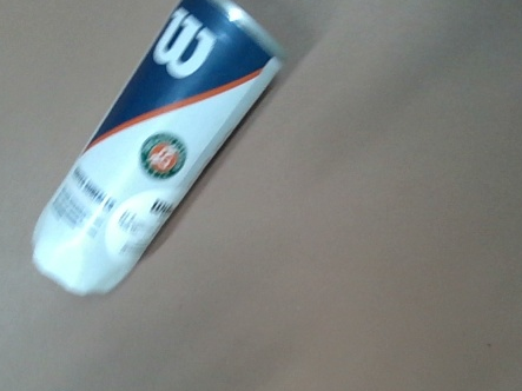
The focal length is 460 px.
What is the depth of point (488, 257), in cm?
36.6
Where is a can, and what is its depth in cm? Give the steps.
Position in the image: (207, 67)
Edge pixels: (106, 115), (196, 178)
Span in the image = √((196 - 106)² + (178 - 115)²) = 110 px
Physical span ≈ 6.8 cm
Depth = focal length × physical span / span in the image = 460 × 6.8 / 110 = 28.4 cm
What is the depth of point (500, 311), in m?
0.380
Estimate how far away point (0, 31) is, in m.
0.325
